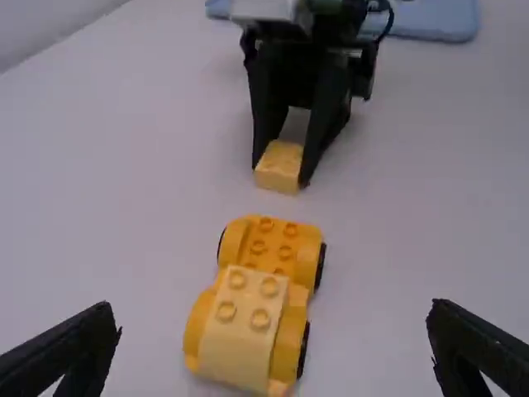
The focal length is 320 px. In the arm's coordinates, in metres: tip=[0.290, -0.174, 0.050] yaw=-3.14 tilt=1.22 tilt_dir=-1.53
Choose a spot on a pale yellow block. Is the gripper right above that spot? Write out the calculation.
Pale yellow block: pixel (240, 327)
Spot straight below the gripper: (287, 382)
Gap right in the image ≈ -0.019 m
Gap up in the image ≈ 0.019 m
Image right, in the arm's axes = (cos(yaw), sin(yaw)) = (cos(-3.14), sin(-3.14)) = (-1.000, -0.002)
Image up, in the arm's axes = (-sin(yaw), cos(yaw)) = (0.002, -1.000)
Move = gap right · image right + gap up · image up = -0.019 · (-1.000, -0.002) + 0.019 · (0.002, -1.000) = (0.019, -0.019) m
Target = tip + move = (0.290, -0.174) + (0.019, -0.019) = (0.309, -0.193) m
Length of the move = √(0.019² + (-0.019)²) = 0.027 m
Lined up (within 0.02 m)? 0.027 ≥ 0.02, so no
